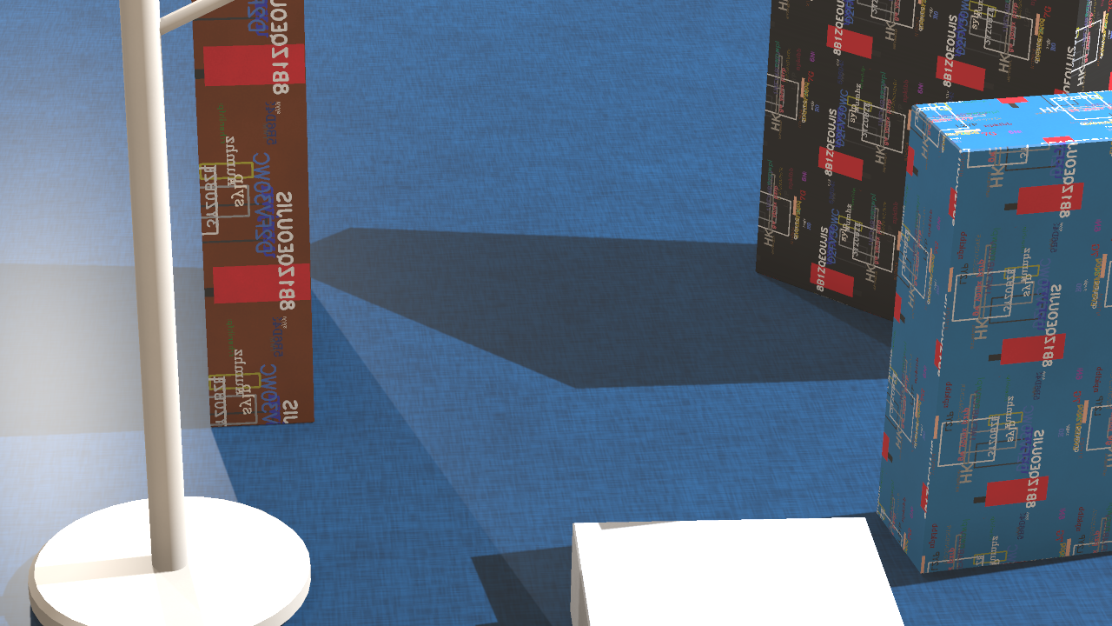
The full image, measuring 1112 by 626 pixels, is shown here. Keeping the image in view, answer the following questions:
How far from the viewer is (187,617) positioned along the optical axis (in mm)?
1111

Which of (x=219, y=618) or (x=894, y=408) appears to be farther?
(x=894, y=408)

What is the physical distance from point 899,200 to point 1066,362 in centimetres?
26.8

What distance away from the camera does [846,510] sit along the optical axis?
1.24 meters

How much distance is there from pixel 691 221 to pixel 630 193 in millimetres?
57

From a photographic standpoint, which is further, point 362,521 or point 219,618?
point 362,521

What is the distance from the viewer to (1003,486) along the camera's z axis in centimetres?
117.3

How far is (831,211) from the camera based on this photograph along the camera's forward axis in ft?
4.72

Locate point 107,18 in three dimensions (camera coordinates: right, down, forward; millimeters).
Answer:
(-340, -223, 1887)

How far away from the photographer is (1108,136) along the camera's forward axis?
110.9cm

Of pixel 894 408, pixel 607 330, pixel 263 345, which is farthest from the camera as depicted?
pixel 607 330

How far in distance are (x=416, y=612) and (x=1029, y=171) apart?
34.1 centimetres

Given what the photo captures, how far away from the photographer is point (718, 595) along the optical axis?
1.07 metres

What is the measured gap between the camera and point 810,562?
1099mm

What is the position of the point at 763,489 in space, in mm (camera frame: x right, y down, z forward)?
(104, 89, 1254)

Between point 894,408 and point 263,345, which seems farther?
point 263,345

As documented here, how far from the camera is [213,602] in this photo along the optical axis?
1.12 metres

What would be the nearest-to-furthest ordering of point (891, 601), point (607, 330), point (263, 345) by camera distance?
point (891, 601) → point (263, 345) → point (607, 330)

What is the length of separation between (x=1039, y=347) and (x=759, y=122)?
1.960 ft

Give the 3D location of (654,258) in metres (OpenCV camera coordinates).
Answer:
(0.060, -0.033, 1.507)

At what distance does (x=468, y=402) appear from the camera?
4.375 feet

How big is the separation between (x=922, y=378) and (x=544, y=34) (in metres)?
0.78

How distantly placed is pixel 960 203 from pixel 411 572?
309 millimetres
